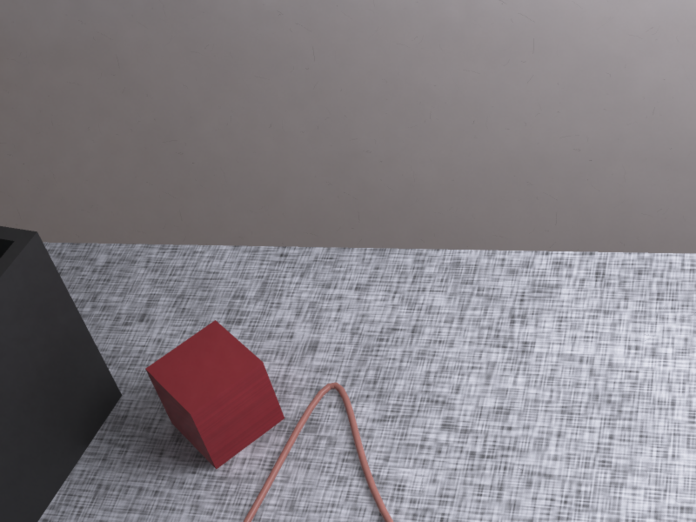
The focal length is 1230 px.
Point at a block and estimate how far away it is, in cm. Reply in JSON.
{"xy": [216, 393], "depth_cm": 58.4}
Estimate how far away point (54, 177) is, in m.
1.034
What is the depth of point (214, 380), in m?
0.591
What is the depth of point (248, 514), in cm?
57.8
